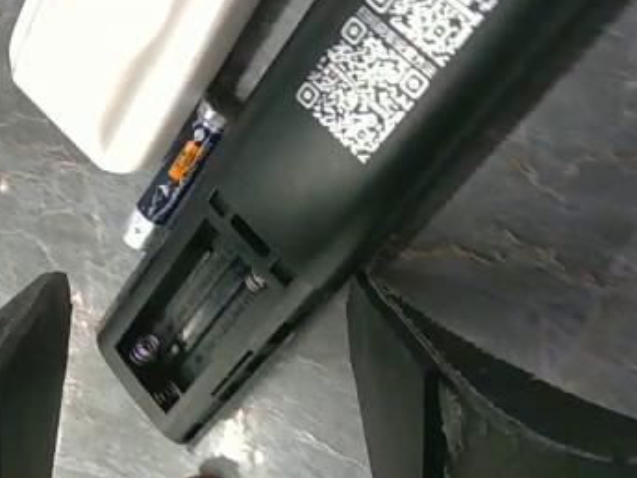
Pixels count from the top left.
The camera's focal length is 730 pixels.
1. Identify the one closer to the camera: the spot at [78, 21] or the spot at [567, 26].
The spot at [567, 26] is closest.
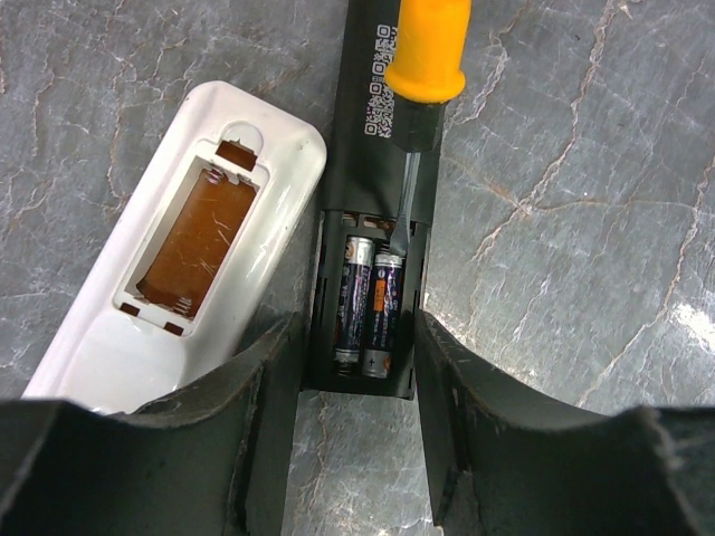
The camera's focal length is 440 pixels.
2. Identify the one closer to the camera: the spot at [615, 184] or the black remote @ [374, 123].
The black remote @ [374, 123] is closest.
